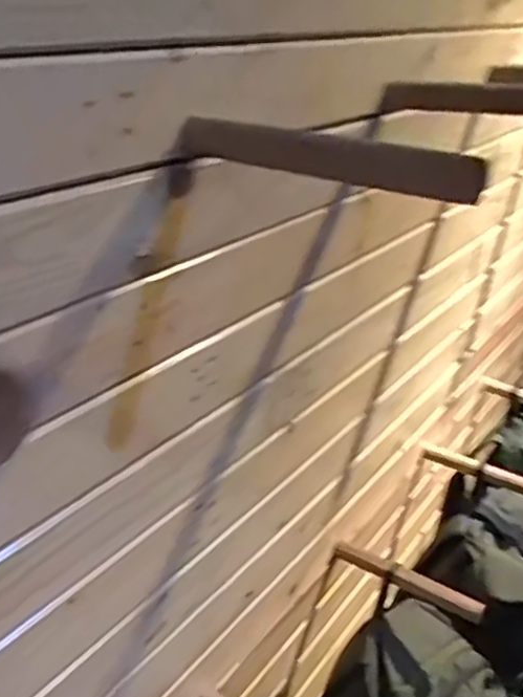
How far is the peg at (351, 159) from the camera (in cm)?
42.4
